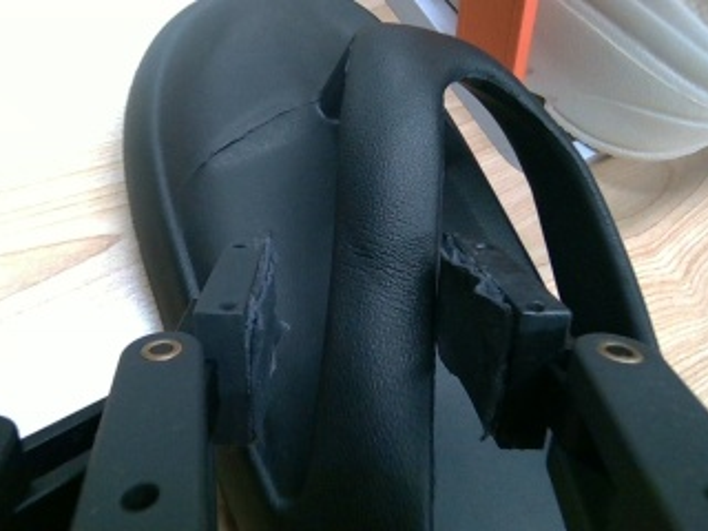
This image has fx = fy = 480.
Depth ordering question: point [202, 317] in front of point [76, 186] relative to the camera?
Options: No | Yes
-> Yes
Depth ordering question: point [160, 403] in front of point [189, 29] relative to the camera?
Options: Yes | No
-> Yes
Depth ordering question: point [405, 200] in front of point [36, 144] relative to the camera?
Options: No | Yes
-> Yes
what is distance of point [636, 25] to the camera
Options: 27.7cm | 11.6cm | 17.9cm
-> 17.9cm
